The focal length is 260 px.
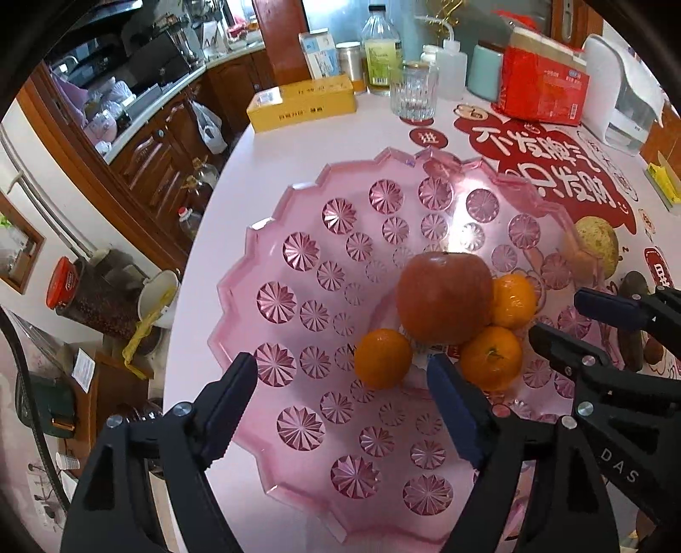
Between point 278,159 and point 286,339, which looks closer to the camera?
point 286,339

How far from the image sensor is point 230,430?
0.080 m

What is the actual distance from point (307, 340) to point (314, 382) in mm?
30

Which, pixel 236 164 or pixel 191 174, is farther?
pixel 191 174

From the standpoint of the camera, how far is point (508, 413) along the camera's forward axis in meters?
0.066

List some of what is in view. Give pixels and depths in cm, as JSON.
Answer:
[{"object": "white table", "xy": [307, 141], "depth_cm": 34.4}]

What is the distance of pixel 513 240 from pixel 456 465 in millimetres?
176

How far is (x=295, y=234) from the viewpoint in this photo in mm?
191

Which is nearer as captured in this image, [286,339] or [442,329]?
[442,329]

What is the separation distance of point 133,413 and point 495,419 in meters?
1.054

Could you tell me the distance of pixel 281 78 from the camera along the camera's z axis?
42.7cm

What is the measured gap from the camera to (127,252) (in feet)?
2.844

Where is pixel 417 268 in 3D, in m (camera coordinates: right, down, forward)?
(0.048, -0.013, 0.156)

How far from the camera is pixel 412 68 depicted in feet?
0.920

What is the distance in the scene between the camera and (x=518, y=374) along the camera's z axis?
151 millimetres

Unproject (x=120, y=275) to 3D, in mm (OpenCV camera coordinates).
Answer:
(-1007, -59, 896)

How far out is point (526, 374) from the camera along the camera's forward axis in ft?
0.482

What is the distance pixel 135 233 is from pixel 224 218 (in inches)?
33.29
